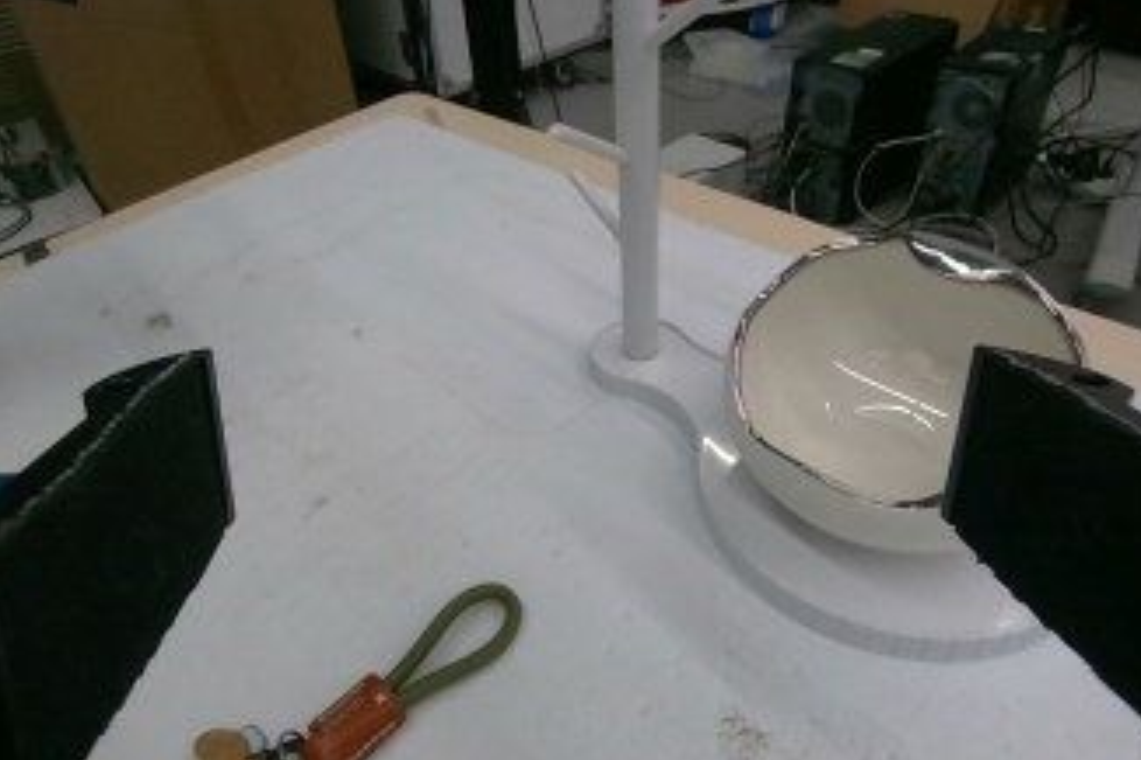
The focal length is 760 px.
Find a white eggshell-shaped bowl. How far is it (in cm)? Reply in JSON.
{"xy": [866, 323], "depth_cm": 34.7}
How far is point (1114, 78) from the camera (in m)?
1.990
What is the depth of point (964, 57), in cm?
152.9
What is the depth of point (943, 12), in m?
2.152
